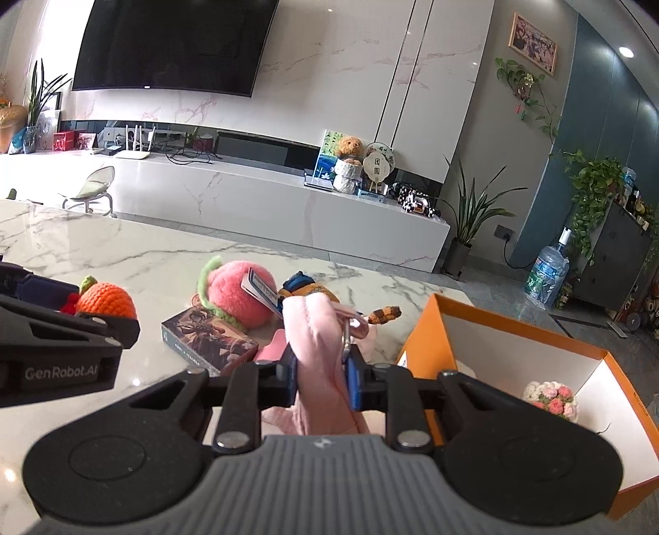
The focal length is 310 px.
closer one? the spot at pixel 112,201 / the spot at pixel 581,331
(1) the spot at pixel 581,331
(2) the spot at pixel 112,201
(2)
please estimate depth for the spot at pixel 428,65
(1) 4.5 feet
(2) 2.1 feet
(1)
Which is at a greater distance from the camera, the spot at pixel 269,21 or the spot at pixel 320,62?
(1) the spot at pixel 320,62
(2) the spot at pixel 269,21
(1)
If I'm looking through this camera, how far away is the spot at pixel 286,16?
(1) 2.1 feet
(2) 3.9 feet
(3) 1.1 feet
(2)
What's the range from the camera to the spot at pixel 267,147?
(1) 5.2 feet
(2) 2.6 feet
(1)
